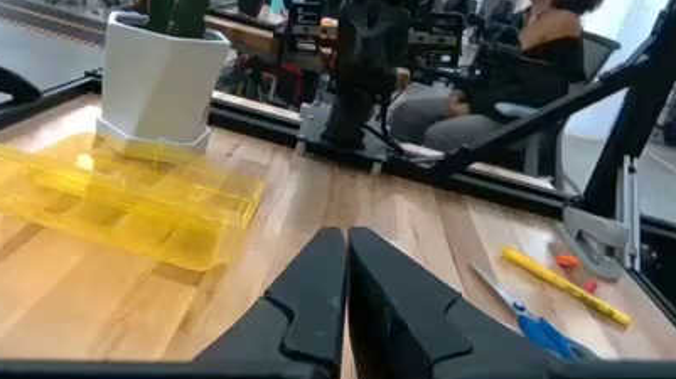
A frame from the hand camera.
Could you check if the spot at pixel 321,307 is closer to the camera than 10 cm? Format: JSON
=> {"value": true}
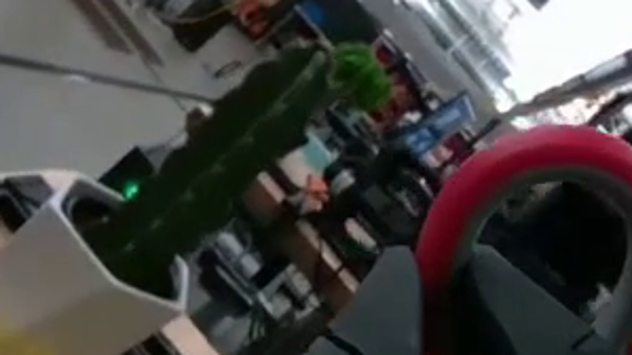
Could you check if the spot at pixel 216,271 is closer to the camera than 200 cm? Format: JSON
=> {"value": false}
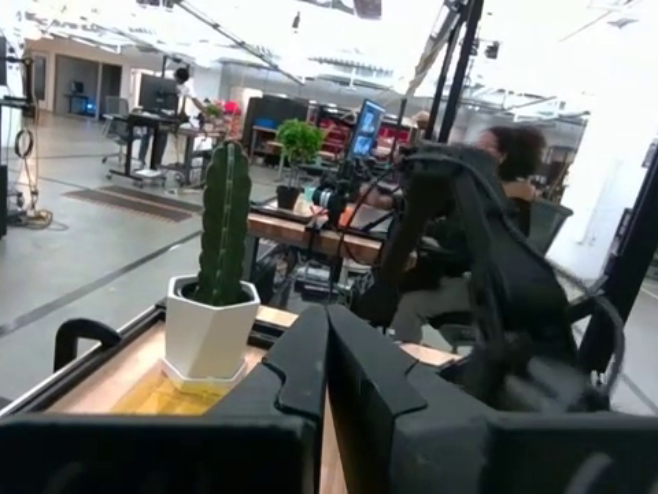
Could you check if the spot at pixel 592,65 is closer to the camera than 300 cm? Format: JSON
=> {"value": false}
